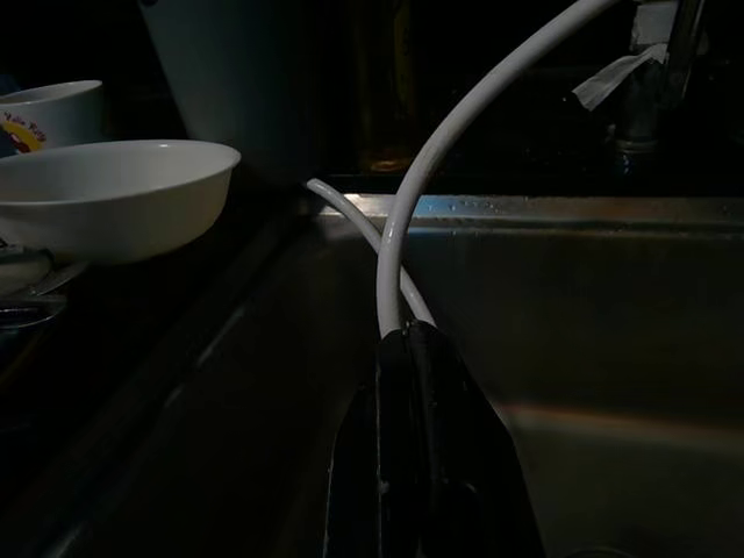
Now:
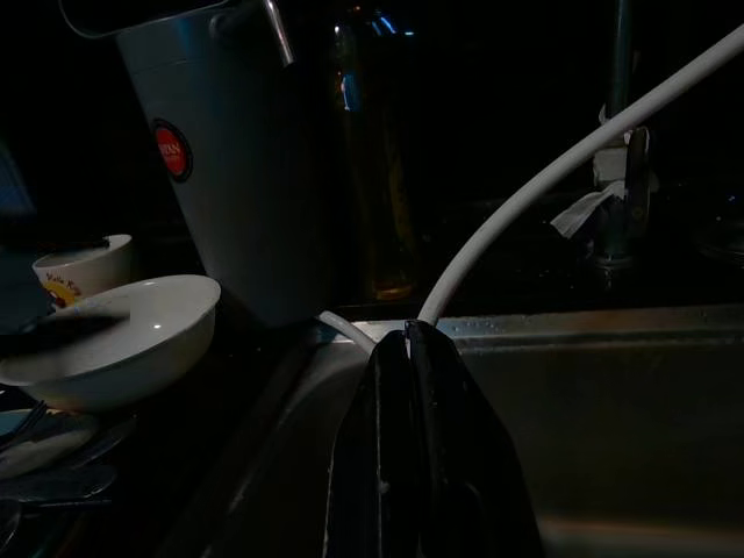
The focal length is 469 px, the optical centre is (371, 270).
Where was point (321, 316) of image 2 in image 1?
[308, 184]
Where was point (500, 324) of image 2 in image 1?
[501, 205]
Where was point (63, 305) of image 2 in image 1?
[26, 150]
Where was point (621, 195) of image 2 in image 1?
[660, 59]
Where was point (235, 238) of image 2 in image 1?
[214, 82]
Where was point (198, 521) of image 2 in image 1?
[163, 369]
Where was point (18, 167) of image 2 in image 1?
out of view
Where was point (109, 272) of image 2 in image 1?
[77, 118]
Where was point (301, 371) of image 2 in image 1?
[284, 239]
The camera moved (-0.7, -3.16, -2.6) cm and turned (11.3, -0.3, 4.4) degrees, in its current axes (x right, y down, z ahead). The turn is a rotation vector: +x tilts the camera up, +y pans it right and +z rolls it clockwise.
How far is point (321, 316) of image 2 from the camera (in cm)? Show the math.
Same point in image 1: (308, 184)
Lens distortion: small
With the camera's turn undone = (308, 184) rotated by (-11.3, 0.3, -4.4) degrees = (309, 282)
Disparity in y = 282 - 316 = -34 px
Pixels from centre = 282 - 270 = 12 px
Depth = (focal length * move down - pixels from centre * move ahead) / disparity = (469 * (-3.16) - 12 * (-2.6)) / (-34) = (-1482.04 - (-31.2)) / (-34) = -1450.84 / (-34) = 42.7 cm
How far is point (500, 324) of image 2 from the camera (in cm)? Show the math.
Same point in image 1: (501, 205)
Lens distortion: small
With the camera's turn undone = (501, 205) rotated by (-11.3, 0.3, -4.4) degrees = (501, 288)
Disparity in y = 288 - 324 = -36 px
Pixels from centre = 288 - 270 = 18 px
Depth = (focal length * move down - pixels from centre * move ahead) / disparity = (469 * (-3.16) - 18 * (-2.6)) / (-36) = (-1482.04 - (-46.8)) / (-36) = -1435.24 / (-36) = 39.9 cm
